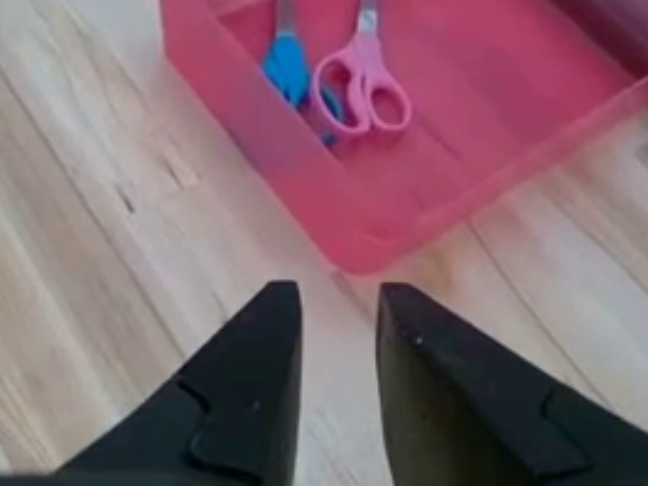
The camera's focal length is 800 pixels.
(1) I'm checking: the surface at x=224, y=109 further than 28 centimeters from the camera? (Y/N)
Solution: Y.
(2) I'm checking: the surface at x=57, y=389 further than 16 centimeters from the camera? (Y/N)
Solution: Y.
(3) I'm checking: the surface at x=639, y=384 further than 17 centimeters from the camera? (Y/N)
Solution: Y.
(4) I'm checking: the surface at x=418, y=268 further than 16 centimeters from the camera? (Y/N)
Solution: Y.
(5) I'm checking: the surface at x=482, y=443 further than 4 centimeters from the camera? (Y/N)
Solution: Y.
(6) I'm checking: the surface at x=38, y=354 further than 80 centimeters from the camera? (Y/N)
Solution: N.
